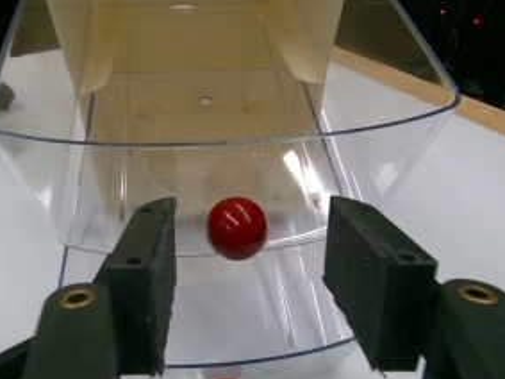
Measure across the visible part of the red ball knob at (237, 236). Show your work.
Actual size ≈ 1.8 cm
Edge pixels: (237, 197), (237, 260)
Apparent size = 260 − 197 = 63 px
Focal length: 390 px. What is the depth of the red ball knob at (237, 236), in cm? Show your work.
Distance = focal length × actual size / apparent size = 390 × 1.8 / 63 = 11.1 cm
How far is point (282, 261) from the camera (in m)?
0.241
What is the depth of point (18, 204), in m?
0.281
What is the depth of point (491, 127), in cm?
40.8
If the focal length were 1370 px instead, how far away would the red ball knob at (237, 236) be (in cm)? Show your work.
Distance = focal length × actual size / apparent size = 1370 × 1.8 / 63 = 39.1 cm
